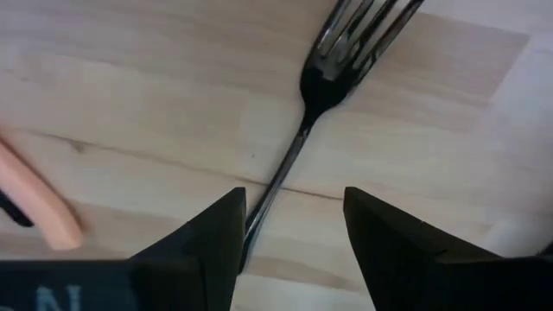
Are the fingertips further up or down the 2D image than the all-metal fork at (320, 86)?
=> Down.
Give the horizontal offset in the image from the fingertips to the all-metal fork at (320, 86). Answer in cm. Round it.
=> Right 1 cm.
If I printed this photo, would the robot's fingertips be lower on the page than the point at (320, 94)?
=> Yes.
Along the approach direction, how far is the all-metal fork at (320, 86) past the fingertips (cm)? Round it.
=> 3 cm.
